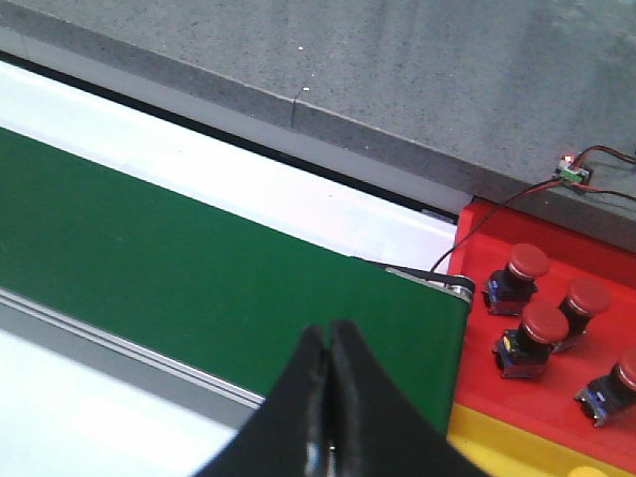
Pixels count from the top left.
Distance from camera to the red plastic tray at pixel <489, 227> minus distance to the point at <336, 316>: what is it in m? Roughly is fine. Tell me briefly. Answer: Roughly 0.17 meters farther from the camera.
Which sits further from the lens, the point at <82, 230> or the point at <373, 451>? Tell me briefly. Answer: The point at <82, 230> is further.
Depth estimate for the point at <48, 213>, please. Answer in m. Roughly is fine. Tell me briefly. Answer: Estimated at 0.45 meters.
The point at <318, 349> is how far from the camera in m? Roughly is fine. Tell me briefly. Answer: 0.10 meters from the camera.
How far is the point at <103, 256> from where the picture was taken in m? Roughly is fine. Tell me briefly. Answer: Depth: 0.43 meters.
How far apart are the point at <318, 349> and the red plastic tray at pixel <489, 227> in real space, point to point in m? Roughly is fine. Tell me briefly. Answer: roughly 0.54 meters
